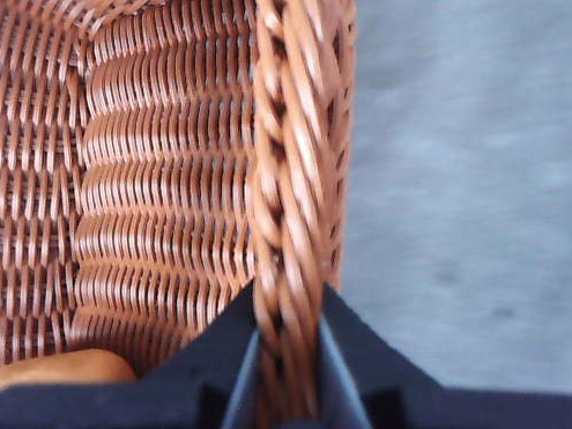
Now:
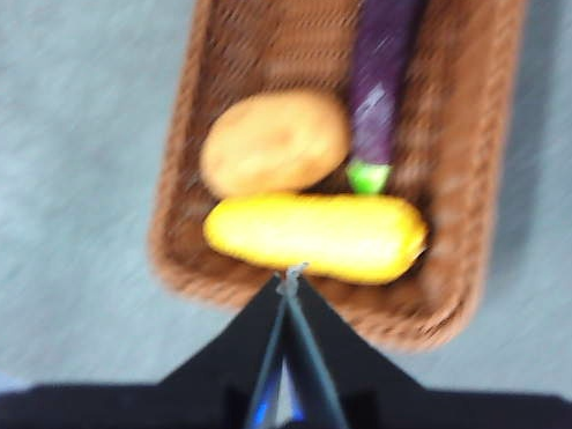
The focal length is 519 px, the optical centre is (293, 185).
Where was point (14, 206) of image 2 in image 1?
hidden
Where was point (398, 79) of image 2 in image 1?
out of view
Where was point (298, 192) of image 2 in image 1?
out of view
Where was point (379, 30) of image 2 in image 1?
out of view
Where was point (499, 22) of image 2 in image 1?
out of view
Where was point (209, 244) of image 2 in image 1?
out of view
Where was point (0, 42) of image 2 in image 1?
hidden
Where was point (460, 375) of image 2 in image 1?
out of view
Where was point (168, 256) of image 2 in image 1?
out of view
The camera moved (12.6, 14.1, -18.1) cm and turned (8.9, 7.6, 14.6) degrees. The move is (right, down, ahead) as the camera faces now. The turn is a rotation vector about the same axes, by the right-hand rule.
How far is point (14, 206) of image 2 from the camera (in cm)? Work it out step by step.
In image 1: hidden, so can't triangulate
Estimated depth: about 44.4 cm
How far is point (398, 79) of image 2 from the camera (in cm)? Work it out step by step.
In image 1: out of view, so can't triangulate
Estimated depth: about 30.7 cm
